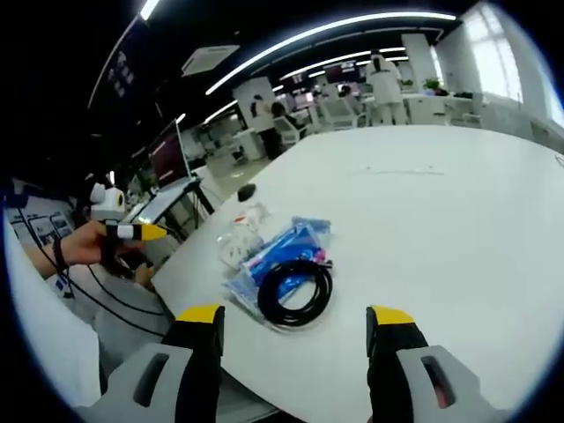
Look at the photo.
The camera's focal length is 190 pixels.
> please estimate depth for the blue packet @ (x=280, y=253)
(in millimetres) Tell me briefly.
About 317 mm.
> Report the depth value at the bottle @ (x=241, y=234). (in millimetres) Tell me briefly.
Depth: 352 mm.
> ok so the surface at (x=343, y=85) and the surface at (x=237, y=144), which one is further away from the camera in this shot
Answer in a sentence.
I'd go with the surface at (x=237, y=144).
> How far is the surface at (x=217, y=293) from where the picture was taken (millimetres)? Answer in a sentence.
I'd estimate 335 mm.
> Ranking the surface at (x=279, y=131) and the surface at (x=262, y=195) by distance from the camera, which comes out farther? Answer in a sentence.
It's the surface at (x=279, y=131).
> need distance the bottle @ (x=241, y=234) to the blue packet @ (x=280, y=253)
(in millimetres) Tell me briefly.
Looks like 89 mm.
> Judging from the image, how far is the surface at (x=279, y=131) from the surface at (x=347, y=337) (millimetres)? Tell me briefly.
About 3208 mm apart.
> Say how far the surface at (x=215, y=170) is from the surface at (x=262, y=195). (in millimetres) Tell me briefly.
Roughly 4102 mm.
